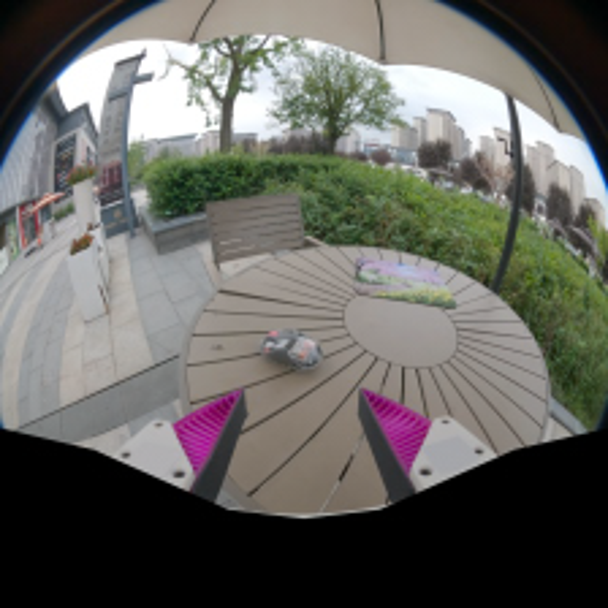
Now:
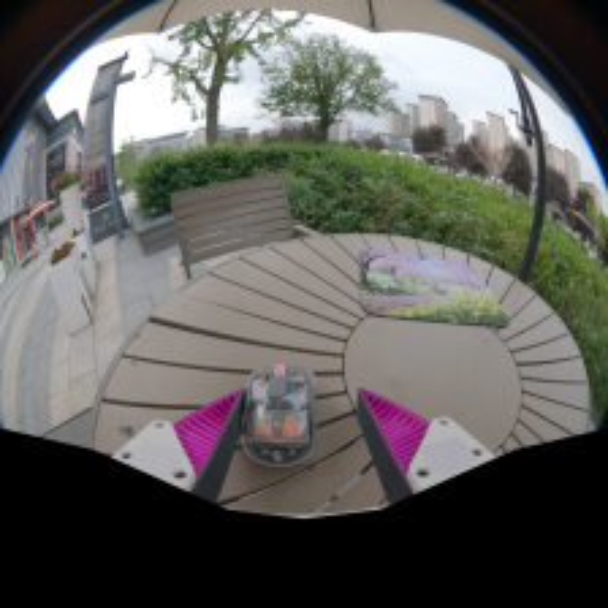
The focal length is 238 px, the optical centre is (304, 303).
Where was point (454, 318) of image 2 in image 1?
[413, 299]
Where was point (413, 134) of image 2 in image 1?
[419, 148]
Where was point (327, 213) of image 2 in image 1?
[331, 225]
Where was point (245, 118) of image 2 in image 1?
[256, 125]
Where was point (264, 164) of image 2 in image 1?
[275, 175]
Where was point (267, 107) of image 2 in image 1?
[278, 117]
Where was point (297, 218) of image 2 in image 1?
[305, 229]
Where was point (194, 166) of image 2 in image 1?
[209, 173]
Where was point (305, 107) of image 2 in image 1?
[315, 119]
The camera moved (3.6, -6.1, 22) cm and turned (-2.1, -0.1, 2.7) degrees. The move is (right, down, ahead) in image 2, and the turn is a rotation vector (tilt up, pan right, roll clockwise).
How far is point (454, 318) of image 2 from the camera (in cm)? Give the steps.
Match in image 1: (413, 299)
Lens distortion: too large to triangulate
Estimated depth ≈ 29.3 cm
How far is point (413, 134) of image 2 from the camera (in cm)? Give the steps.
Match in image 1: (419, 148)
Lens distortion: too large to triangulate
Estimated depth ≈ 459.0 cm
